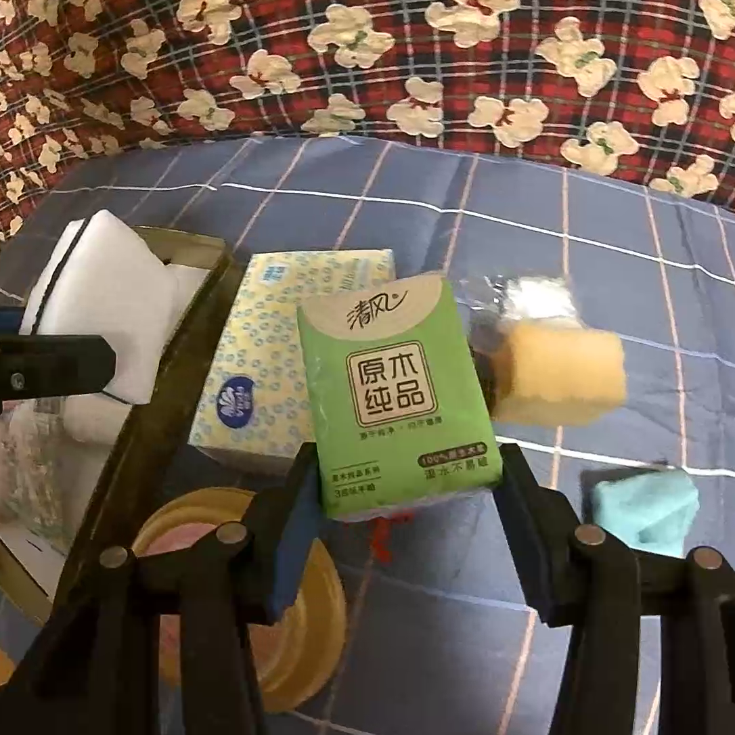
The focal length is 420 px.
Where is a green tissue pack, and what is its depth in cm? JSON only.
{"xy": [401, 418], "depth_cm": 10.9}
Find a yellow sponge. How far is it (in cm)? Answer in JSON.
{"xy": [558, 375], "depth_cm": 19.2}
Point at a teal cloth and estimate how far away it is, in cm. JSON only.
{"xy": [648, 510], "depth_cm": 18.6}
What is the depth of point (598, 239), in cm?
31.8
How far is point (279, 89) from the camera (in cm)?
35.2
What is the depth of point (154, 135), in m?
0.43
